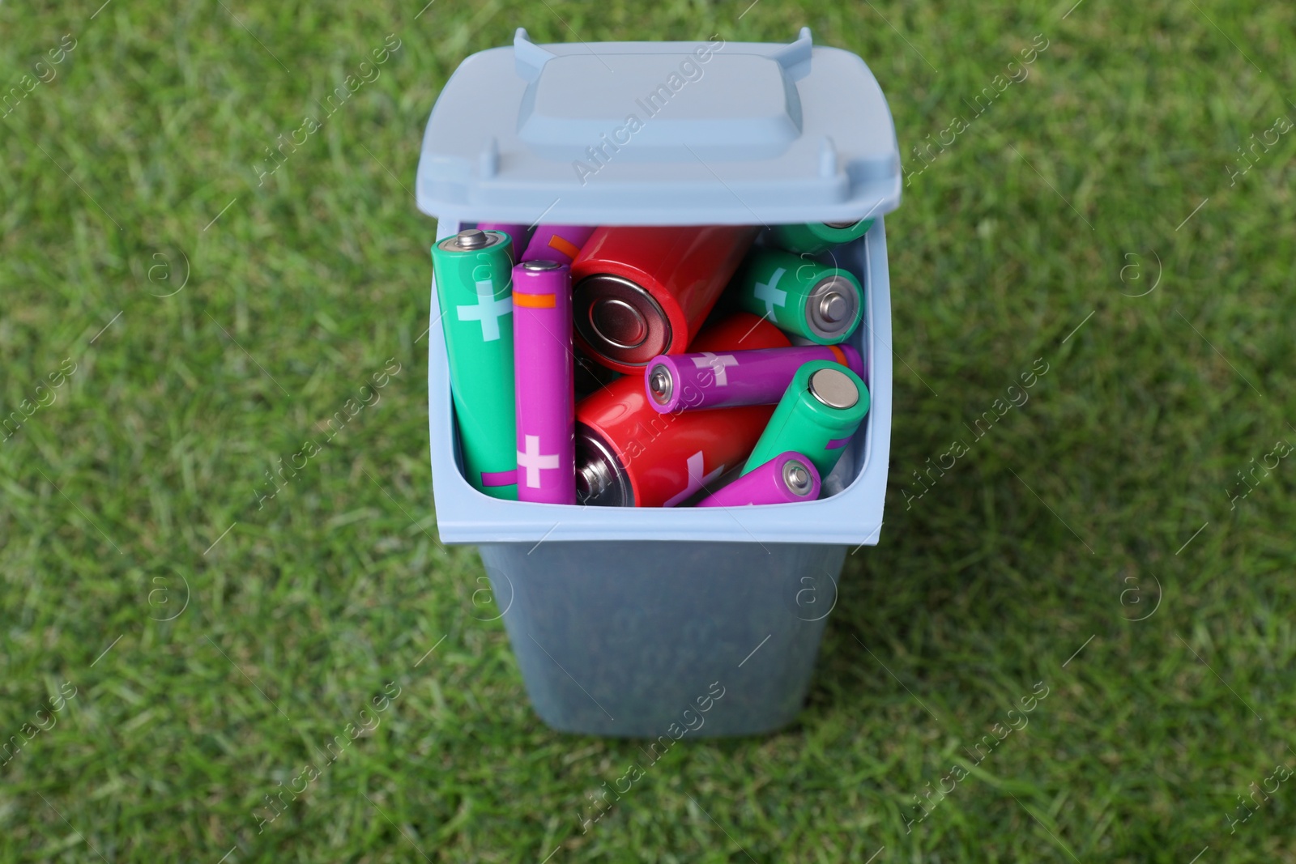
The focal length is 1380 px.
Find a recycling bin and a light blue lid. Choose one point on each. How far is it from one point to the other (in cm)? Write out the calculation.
Recycling bin: at (665, 163), depth ≈ 23.0 cm
Light blue lid: at (658, 136), depth ≈ 23.1 cm
Offset in the image plane ≈ 0.5 cm
Depth offset = 23.1 − 23.0 = 0.1 cm
Distance = √(offset in the image plane² + depth offset²) = √(0.5² + 0.1²) = 0.5 cm
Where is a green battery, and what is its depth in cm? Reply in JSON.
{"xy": [481, 352], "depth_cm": 24.8}
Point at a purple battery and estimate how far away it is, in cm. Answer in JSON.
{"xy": [544, 380], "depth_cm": 24.6}
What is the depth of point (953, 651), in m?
0.347
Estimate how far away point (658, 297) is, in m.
0.252
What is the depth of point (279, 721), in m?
0.335
